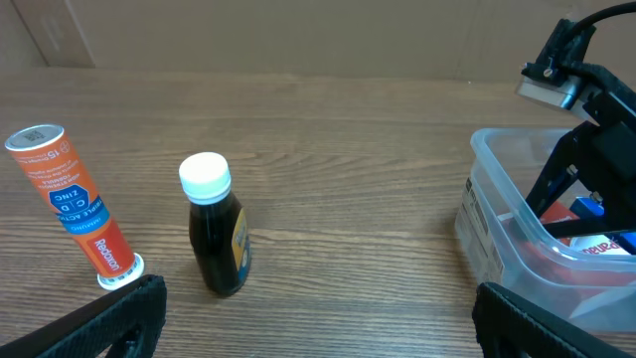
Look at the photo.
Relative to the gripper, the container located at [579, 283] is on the right.
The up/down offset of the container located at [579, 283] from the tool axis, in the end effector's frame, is 6.4 cm down.
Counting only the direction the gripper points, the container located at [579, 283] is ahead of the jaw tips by 7.1 cm.
